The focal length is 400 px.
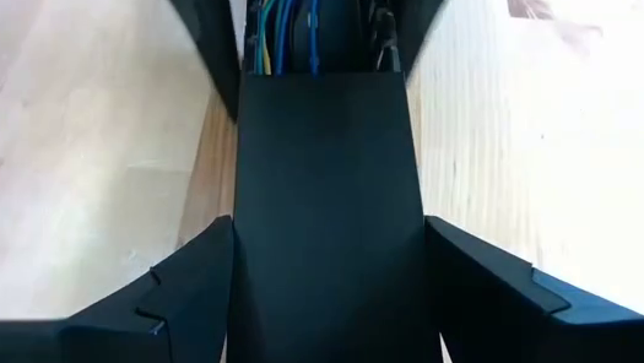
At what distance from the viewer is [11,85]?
0.544ft

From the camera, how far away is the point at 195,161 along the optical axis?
160mm

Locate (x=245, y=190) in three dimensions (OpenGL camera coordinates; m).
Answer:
(-0.019, -0.002, -0.097)

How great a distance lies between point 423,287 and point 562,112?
0.430 ft

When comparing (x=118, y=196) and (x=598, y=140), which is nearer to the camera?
(x=118, y=196)

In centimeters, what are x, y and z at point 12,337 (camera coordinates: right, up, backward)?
(-2.6, -1.3, -3.3)

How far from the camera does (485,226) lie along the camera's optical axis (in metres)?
0.16

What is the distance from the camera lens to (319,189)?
0.10 meters

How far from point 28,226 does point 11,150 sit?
0.114ft

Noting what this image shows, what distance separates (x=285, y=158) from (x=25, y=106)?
13.5cm

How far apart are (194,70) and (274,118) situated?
3.51 inches

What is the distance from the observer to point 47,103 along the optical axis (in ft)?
0.54

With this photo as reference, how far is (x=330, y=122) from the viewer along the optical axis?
0.10 metres

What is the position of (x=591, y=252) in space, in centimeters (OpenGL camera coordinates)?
(10.3, -2.7, -15.7)

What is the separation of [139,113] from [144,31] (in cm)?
4.4

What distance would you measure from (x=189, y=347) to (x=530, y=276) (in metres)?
0.06

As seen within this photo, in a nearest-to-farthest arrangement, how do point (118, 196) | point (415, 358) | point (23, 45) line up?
point (415, 358) < point (118, 196) < point (23, 45)

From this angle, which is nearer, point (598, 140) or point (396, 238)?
point (396, 238)

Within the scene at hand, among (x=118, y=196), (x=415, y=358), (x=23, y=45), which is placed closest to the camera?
(x=415, y=358)

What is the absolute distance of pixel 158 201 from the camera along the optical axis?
15.3 centimetres

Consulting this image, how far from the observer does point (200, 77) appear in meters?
0.17

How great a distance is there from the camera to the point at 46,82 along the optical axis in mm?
167
